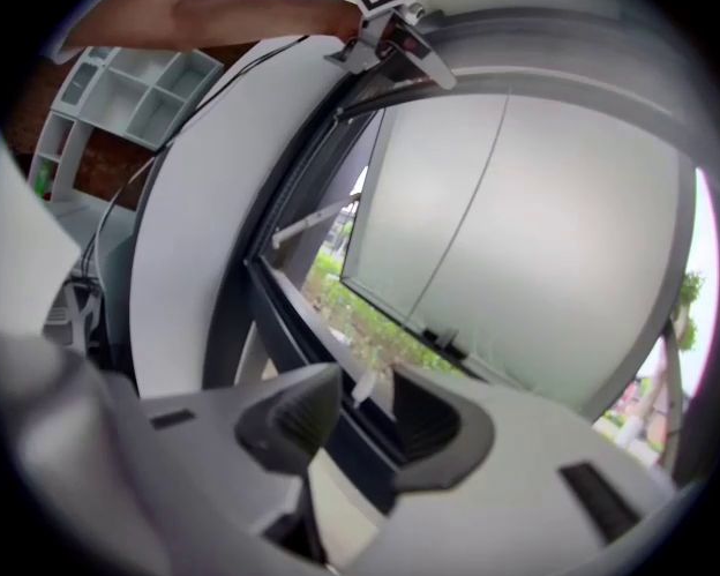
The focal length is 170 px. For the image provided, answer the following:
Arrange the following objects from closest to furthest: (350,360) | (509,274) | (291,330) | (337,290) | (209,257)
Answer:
(350,360) → (291,330) → (509,274) → (209,257) → (337,290)

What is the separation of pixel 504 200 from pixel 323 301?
228.9cm

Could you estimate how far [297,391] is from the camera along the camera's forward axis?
68mm

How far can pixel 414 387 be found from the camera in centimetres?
7.3

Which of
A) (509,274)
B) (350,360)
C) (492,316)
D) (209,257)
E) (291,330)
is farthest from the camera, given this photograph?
(209,257)

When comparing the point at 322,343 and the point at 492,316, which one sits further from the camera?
the point at 492,316

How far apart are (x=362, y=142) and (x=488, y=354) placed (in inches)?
27.05

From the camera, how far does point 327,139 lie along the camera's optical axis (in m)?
0.345

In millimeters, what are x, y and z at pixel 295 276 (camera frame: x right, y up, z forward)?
(-226, 40, 590)

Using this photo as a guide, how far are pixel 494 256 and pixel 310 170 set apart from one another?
1.544ft

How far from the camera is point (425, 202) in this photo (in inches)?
16.10

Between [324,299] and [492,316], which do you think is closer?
[492,316]

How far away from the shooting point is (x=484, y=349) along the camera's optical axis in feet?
1.109

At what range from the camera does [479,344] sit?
1.132ft

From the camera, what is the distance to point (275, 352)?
24.6cm

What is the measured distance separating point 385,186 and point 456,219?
24.9 cm

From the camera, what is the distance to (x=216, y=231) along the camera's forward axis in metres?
0.353

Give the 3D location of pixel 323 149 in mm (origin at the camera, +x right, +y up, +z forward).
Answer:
(-92, 347, 360)

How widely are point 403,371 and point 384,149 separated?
609 millimetres

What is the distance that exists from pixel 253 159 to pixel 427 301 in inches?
22.61

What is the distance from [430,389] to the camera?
6.4cm

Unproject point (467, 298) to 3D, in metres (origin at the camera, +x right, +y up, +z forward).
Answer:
(0.247, -0.025, 0.361)

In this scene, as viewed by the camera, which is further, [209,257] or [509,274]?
[209,257]
